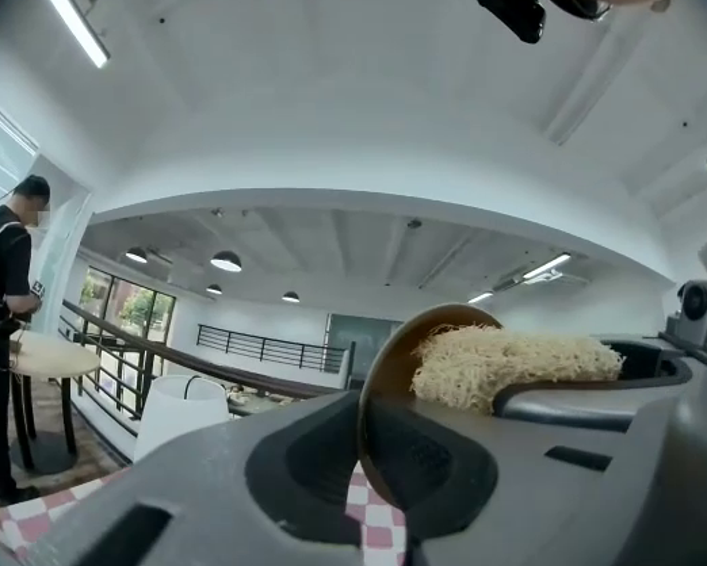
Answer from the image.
| depth reading for the spot at x=379, y=279 | 6.97 m |
| 3D distance between the spot at x=260, y=335 and the spot at x=363, y=275 | 4.13 m |
| depth reading for the spot at x=260, y=335 | 6.67 m |
| farther item, the spot at x=295, y=320 vs the spot at x=182, y=252 | The spot at x=295, y=320 |
| the spot at x=363, y=275 distance to camera | 6.91 m |
| point-to-point distance the spot at x=379, y=279–the spot at x=174, y=333 | 7.16 m |
| d(the spot at x=295, y=320, the spot at x=178, y=370) | 4.04 m |
